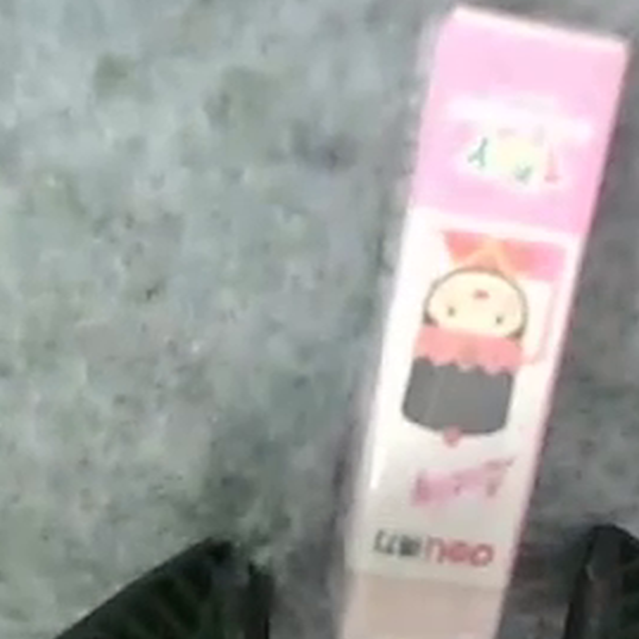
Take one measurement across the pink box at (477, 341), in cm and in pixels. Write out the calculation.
Physical size ≈ 1.8 cm
Endpoints: (384, 323), (559, 358)
Size in pixels = √((559 - 384)² + (358 - 323)²) = 178 px
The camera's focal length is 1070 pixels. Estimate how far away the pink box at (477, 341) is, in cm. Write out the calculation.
Depth = focal length × physical size / size in pixels = 1070 × 1.8 / 178 = 10.8 cm
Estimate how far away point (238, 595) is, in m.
0.115
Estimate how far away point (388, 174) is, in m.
0.112
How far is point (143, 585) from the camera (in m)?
0.110
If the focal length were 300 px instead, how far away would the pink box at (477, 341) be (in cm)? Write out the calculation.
Depth = focal length × physical size / size in pixels = 300 × 1.8 / 178 = 3.0 cm
